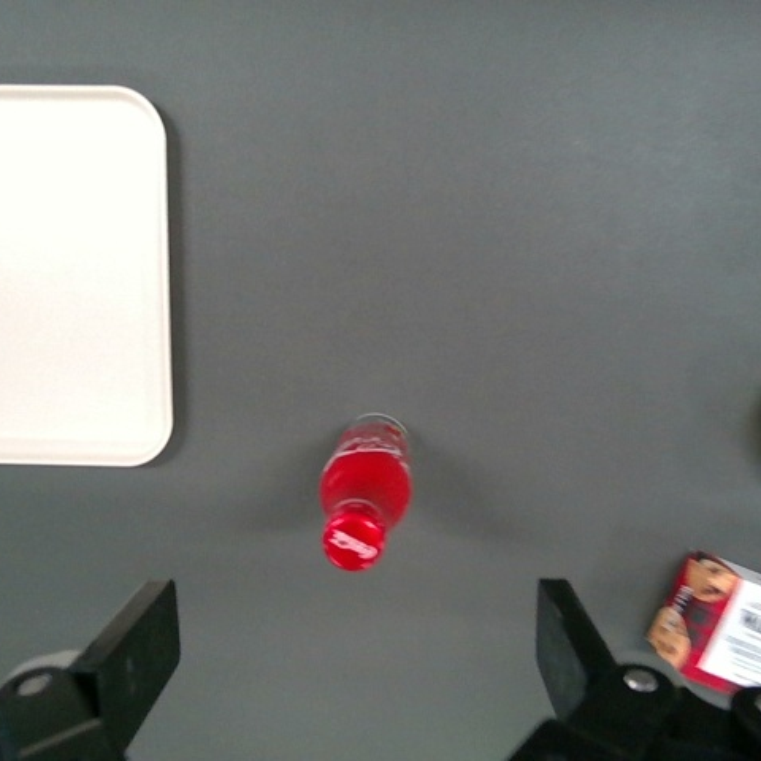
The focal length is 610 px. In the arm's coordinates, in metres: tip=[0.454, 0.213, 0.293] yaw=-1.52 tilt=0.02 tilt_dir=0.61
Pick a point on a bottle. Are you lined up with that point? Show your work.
Bottle: pixel (367, 490)
Going straight down, the gripper lands at: (382, 410)
Offset right in the image ≈ -0.005 m
Offset up in the image ≈ -0.020 m
Image right, in the arm's axes = (cos(yaw), sin(yaw)) = (cos(-1.52), sin(-1.52)) = (0.051, -0.999)
Image up, in the arm's axes = (-sin(yaw), cos(yaw)) = (0.999, 0.051)
Move = offset right × image right + offset up × image up = -0.005 × (0.051, -0.999) + (-0.020) × (0.999, 0.051) = (-0.020, 0.004) m
Target = tip + move = (0.454, 0.213) + (-0.020, 0.004) = (0.434, 0.217) m
Distance to move = √((-0.020)² + 0.004²) = 0.02040 m
Lined up (within 0.02 m)? 0.02040 ≥ 0.02, so no
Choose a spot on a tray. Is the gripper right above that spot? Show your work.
Tray: pixel (24, 309)
Going straight down, the gripper lands at: (382, 410)
Offset right in the image ≈ -0.256 m
Offset up in the image ≈ 0.077 m
Image right, in the arm's axes = (cos(yaw), sin(yaw)) = (cos(-1.52), sin(-1.52)) = (0.051, -0.999)
Image up, in the arm's axes = (-sin(yaw), cos(yaw)) = (0.999, 0.051)
Move = offset right × image right + offset up × image up = -0.256 × (0.051, -0.999) + 0.077 × (0.999, 0.051) = (0.064, 0.260) m
Target = tip + move = (0.454, 0.213) + (0.064, 0.260) = (0.518, 0.473) m
Distance to move = √(0.064² + 0.260²) = 0.268 m
Lined up (within 0.02 m)? 0.268 ≥ 0.02, so no
